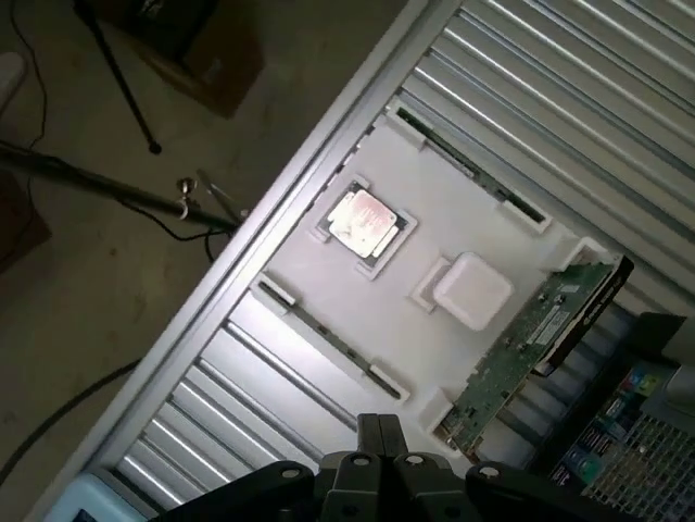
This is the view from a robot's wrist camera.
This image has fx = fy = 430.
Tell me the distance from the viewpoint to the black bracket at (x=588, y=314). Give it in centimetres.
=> 25.6 centimetres
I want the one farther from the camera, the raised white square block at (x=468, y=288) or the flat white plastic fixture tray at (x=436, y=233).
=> the flat white plastic fixture tray
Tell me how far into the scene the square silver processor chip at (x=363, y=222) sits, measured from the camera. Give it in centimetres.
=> 32.8 centimetres
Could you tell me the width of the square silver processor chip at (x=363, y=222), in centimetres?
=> 5.3 centimetres
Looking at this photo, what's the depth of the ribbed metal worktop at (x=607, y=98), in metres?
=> 0.339 metres
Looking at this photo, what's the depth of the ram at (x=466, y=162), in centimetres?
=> 31.4 centimetres
